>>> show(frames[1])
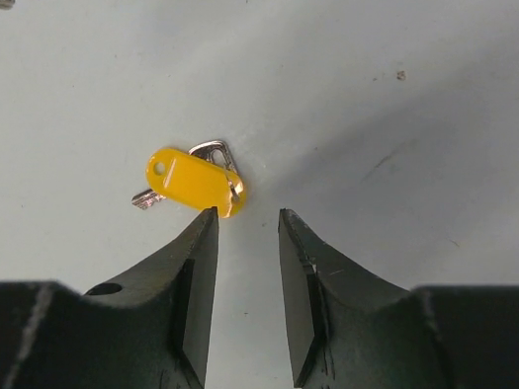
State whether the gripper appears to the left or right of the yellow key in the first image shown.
Right

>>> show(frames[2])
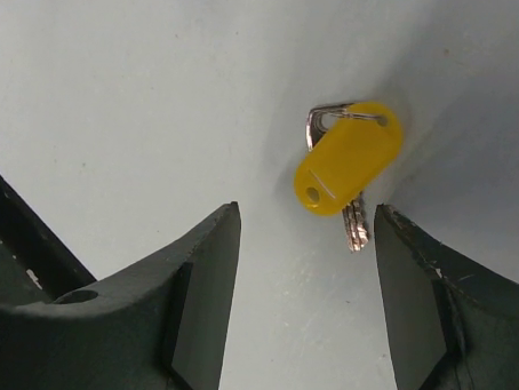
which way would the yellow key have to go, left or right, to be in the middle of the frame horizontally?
Left

